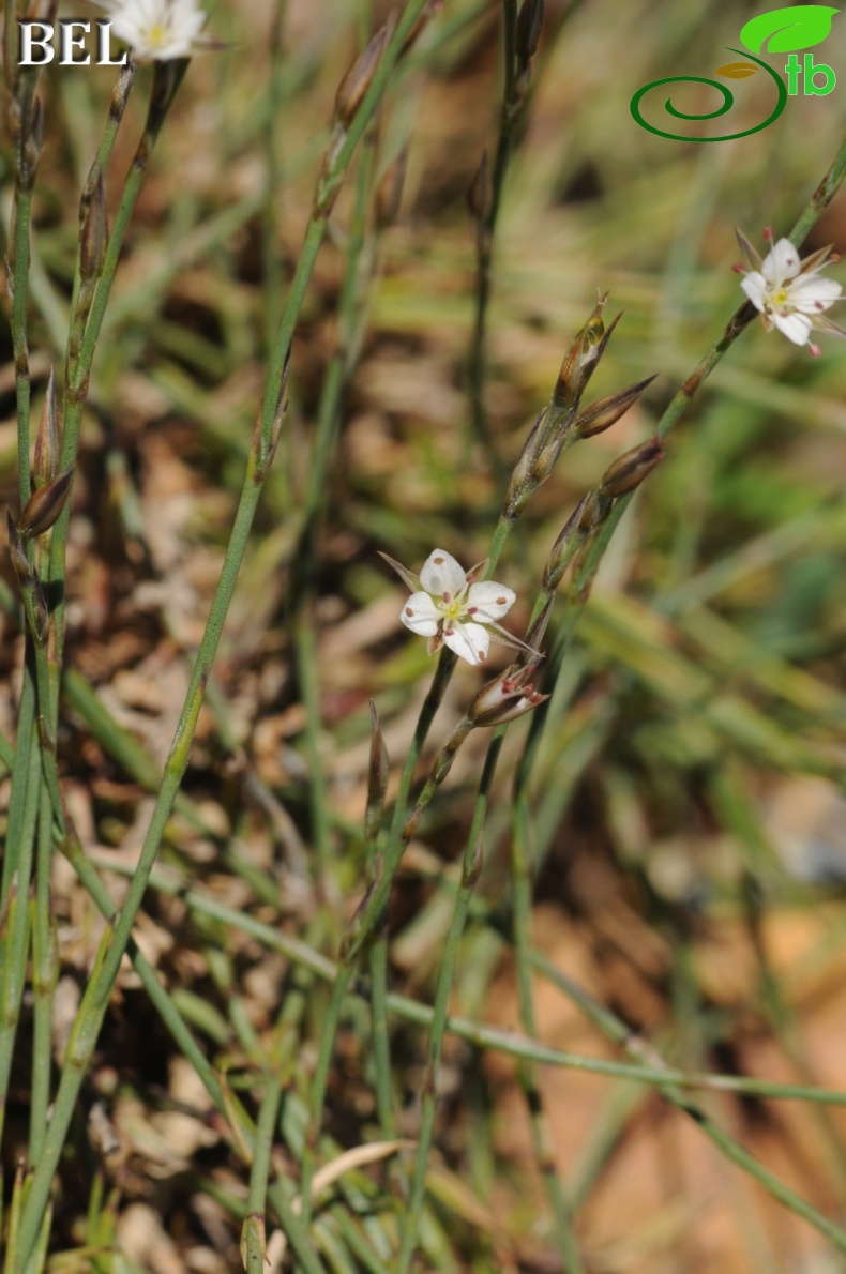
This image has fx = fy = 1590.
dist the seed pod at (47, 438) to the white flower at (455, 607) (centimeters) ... 2.8
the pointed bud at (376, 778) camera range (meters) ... 0.106
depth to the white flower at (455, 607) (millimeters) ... 102
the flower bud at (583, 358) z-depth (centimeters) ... 9.6
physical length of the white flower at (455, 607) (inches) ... 0.4
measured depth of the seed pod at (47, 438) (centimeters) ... 10.2
